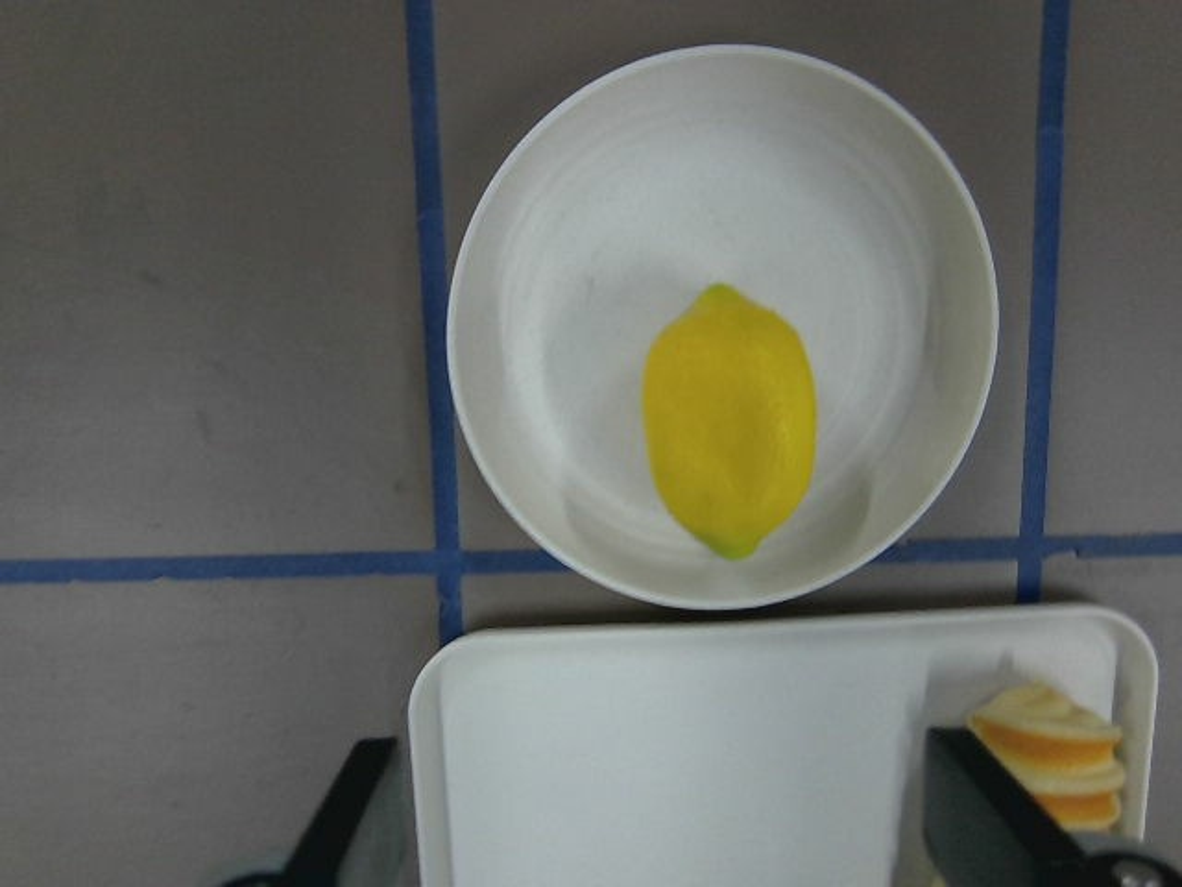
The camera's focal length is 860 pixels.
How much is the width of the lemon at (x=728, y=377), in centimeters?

Around 5.7 cm across.

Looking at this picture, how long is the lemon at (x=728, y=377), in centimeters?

9.5 cm, roughly.

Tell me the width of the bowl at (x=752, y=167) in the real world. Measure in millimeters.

Around 194 mm, I'd say.

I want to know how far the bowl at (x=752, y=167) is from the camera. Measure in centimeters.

The camera is 31.6 cm from the bowl at (x=752, y=167).

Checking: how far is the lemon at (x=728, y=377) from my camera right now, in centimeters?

27.5 cm.

